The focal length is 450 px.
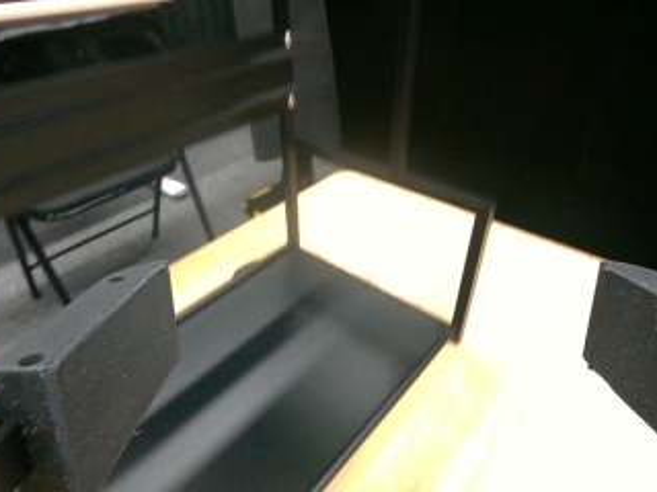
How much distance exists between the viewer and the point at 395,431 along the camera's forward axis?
291 millimetres

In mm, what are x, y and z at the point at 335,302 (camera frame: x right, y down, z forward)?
(7, 49, 383)

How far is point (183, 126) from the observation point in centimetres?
28.1

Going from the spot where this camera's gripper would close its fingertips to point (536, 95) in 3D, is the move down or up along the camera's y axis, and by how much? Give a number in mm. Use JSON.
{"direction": "up", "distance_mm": 335}

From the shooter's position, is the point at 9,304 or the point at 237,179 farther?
the point at 237,179

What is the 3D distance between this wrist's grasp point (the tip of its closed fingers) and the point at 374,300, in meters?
0.276

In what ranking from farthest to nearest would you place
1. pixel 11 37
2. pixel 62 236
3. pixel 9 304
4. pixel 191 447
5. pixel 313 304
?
pixel 62 236 → pixel 9 304 → pixel 11 37 → pixel 313 304 → pixel 191 447

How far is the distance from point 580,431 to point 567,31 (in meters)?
0.839

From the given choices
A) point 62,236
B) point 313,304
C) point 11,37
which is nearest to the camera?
point 313,304

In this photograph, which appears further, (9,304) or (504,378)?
(9,304)

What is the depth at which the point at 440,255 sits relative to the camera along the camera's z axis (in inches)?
17.79

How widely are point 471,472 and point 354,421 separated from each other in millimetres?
77

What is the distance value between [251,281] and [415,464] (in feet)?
0.685

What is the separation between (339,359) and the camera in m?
0.331

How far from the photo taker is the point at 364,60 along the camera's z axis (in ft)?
4.333

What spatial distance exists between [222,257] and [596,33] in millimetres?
811

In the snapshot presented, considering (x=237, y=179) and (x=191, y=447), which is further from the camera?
(x=237, y=179)

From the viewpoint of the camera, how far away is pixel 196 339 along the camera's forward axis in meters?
0.349

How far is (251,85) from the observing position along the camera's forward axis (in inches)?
11.93

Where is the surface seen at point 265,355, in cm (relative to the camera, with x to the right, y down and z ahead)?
(-4.7, 8.3, 33.6)

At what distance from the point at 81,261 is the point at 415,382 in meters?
1.660

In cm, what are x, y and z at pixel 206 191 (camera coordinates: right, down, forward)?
(-54.8, -24.5, 201.4)

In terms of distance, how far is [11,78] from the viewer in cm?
84.4

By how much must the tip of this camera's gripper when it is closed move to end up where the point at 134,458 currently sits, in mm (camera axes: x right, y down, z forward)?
(-131, 123, 159)

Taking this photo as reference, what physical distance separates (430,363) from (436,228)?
7.71 inches

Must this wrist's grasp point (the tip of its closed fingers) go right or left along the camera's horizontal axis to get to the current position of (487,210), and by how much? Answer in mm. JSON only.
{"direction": "right", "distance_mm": 98}

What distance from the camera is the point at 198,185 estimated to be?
2.058 meters
